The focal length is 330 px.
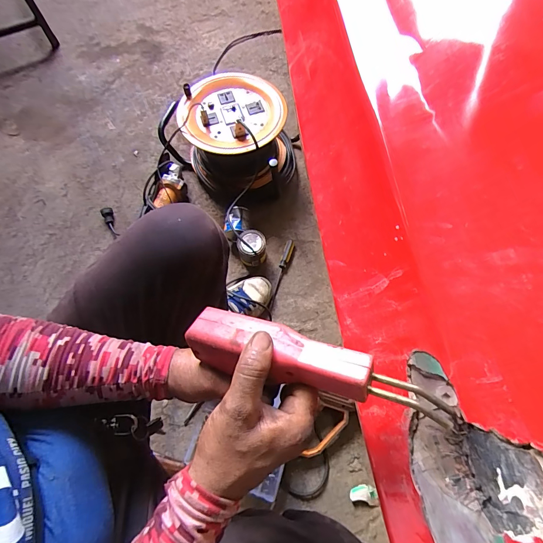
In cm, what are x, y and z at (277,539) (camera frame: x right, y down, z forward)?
(0.6, 27.5, 33.7)

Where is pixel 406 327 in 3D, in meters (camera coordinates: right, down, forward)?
(0.112, 0.046, 0.272)

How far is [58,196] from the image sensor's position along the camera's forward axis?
1.031m

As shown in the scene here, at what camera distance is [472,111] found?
0.887 feet

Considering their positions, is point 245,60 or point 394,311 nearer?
point 394,311

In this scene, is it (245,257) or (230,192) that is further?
(230,192)

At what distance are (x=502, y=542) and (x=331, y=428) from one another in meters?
0.544

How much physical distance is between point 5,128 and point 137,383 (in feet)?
4.346

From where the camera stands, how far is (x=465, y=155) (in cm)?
26.7

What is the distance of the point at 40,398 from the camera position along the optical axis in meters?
0.332

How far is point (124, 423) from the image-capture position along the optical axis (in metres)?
0.414

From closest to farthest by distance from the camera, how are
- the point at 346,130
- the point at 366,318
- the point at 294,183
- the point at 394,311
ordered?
the point at 394,311
the point at 366,318
the point at 346,130
the point at 294,183

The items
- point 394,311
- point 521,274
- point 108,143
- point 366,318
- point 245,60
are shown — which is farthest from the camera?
point 245,60

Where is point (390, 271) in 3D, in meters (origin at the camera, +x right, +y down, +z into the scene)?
(0.104, 0.000, 0.288)

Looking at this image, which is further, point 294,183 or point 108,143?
point 108,143

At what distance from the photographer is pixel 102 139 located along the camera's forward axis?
3.689ft

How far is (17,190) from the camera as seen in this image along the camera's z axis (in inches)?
41.30

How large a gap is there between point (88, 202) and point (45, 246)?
0.591ft

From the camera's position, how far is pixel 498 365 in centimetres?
22.7

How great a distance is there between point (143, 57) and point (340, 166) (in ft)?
4.626

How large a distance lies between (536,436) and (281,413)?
0.169 meters

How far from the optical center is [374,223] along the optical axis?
30.8 cm

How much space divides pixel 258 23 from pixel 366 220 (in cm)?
151.5
